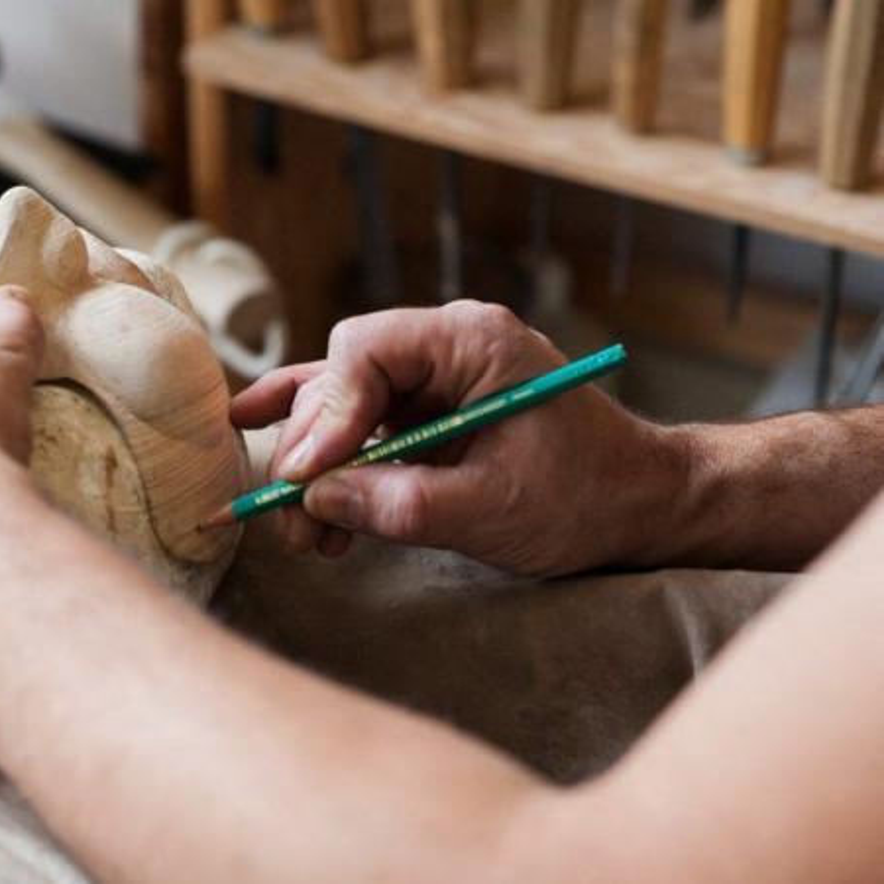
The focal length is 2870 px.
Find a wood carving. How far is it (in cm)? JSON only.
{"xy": [85, 460], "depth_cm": 97.6}
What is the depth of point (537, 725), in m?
1.006
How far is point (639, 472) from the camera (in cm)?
102.7
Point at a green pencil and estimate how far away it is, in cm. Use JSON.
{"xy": [437, 431], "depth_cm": 98.8}
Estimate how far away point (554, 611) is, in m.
1.022
